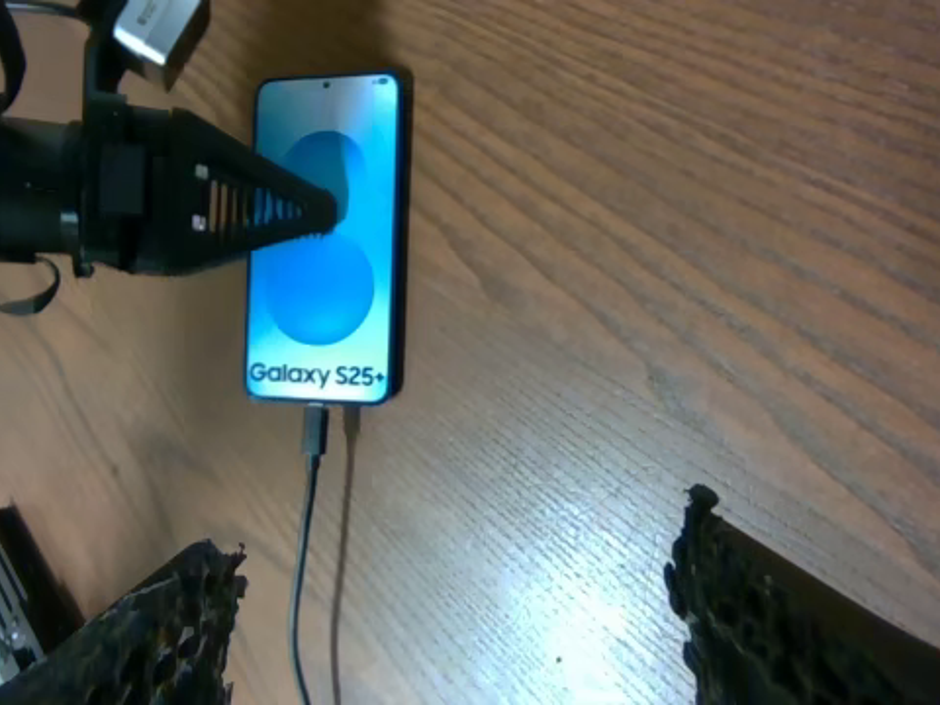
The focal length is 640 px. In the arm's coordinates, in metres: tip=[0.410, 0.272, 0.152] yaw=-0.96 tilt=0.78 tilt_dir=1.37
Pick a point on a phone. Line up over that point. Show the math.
Phone: pixel (324, 355)
Where the gripper would land: (685, 489)
Gap right in the picture ≈ -0.156 m
Gap up in the picture ≈ 0.054 m
Picture right, in the arm's axes = (cos(yaw), sin(yaw)) = (cos(-0.96), sin(-0.96)) = (0.574, -0.819)
Picture up, in the arm's axes = (-sin(yaw), cos(yaw)) = (0.819, 0.574)
Move = gap right × picture right + gap up × picture up = -0.156 × (0.574, -0.819) + 0.054 × (0.819, 0.574) = (-0.045, 0.159) m
New position = tip + move = (0.410, 0.272) + (-0.045, 0.159) = (0.365, 0.431) m
Distance to move = √((-0.045)² + 0.159²) = 0.165 m
Lined up to begin with (within 0.02 m)? 0.165 ≥ 0.02, so no
